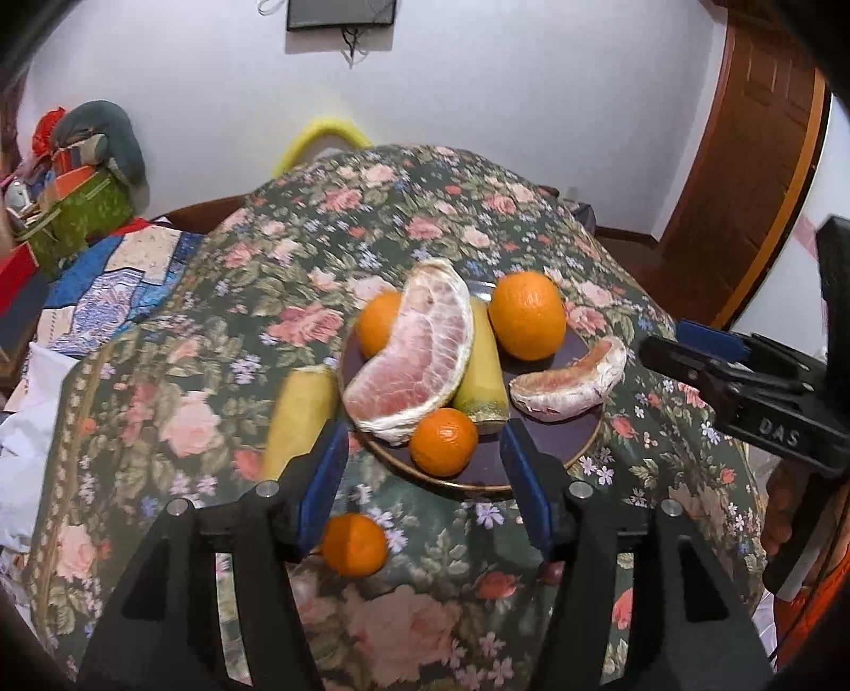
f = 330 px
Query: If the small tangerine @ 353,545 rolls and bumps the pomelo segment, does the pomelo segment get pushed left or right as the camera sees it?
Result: Right
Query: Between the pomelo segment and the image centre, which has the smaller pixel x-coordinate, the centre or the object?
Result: The centre
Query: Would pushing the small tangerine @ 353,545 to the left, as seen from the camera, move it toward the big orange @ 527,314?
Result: No
